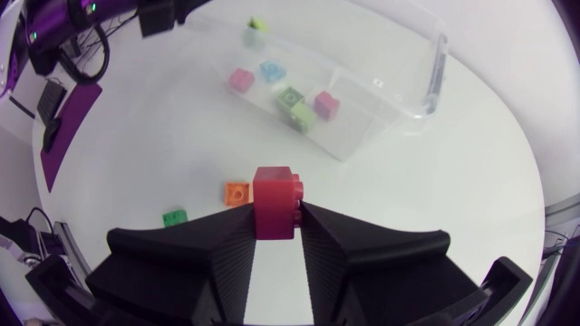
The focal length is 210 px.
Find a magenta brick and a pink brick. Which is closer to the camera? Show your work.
Magenta brick: at (327, 103), depth ≈ 17.8 cm
Pink brick: at (241, 79), depth ≈ 25.4 cm
Compare the depths: 17.8 < 25.4
Closer: magenta brick
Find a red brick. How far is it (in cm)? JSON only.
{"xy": [275, 189], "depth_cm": 9.7}
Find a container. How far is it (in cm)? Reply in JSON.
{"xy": [391, 110], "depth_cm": 11.0}
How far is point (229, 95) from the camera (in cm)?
32.9
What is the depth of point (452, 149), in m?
0.28
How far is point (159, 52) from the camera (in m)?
0.40
